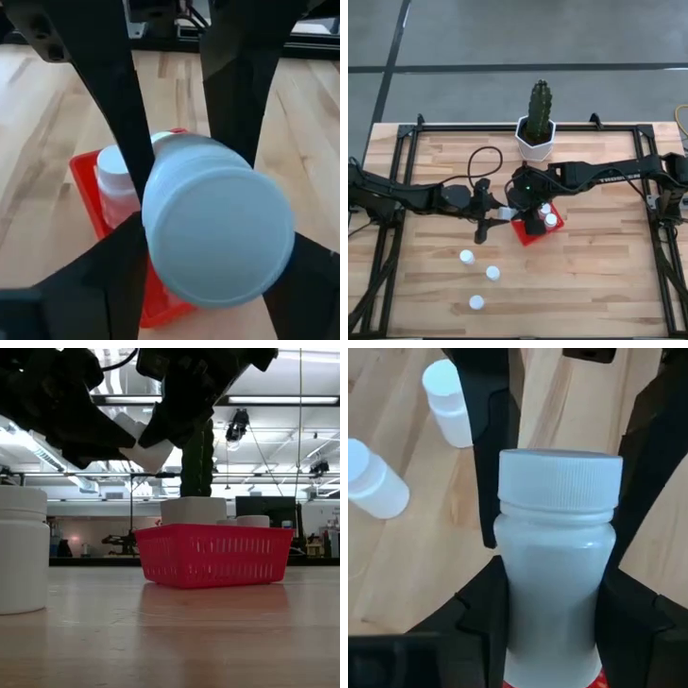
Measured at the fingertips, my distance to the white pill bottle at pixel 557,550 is 0.033 m.
